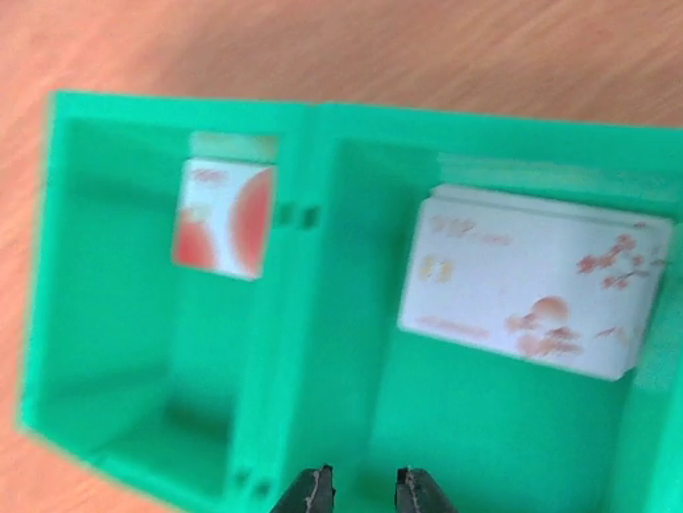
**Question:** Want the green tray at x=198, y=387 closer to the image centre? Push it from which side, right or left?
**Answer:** left

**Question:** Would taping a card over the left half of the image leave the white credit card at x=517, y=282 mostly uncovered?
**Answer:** yes

